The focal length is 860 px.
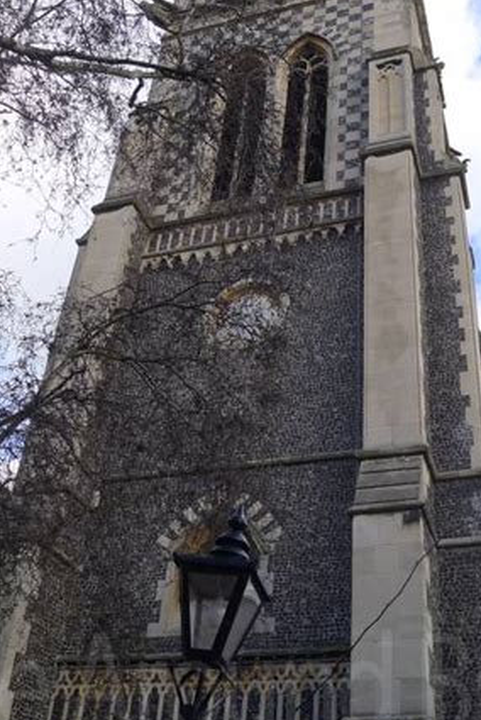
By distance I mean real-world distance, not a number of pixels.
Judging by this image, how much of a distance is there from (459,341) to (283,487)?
317 centimetres

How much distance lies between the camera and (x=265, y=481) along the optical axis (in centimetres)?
1102

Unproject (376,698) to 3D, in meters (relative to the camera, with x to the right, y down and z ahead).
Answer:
(1.29, 3.21, 7.99)

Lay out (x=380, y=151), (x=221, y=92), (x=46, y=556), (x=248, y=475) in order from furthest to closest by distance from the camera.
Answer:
(x=380, y=151), (x=248, y=475), (x=46, y=556), (x=221, y=92)

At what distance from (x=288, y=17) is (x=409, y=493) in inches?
494

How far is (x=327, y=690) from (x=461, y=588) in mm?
1909

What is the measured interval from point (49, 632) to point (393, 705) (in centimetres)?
450

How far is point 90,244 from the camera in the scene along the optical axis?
1431 centimetres

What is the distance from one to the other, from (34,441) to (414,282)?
19.1 feet

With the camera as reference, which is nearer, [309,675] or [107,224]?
[309,675]

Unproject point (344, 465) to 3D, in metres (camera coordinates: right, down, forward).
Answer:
(1.31, 1.32, 10.76)

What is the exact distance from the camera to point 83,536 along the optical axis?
1061cm

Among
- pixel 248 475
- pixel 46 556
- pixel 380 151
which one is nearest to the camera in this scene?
pixel 46 556

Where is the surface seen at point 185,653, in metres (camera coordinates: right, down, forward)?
(-0.26, 1.37, 3.99)

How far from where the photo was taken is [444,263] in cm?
1268

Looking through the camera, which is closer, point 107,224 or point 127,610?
point 127,610

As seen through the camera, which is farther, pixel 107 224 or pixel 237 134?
pixel 107 224

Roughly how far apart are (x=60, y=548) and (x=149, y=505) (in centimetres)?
175

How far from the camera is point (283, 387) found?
11870 millimetres

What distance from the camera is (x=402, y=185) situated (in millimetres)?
12737

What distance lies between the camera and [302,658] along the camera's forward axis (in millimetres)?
8966

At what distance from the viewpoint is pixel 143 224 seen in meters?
15.0

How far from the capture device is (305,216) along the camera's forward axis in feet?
45.1
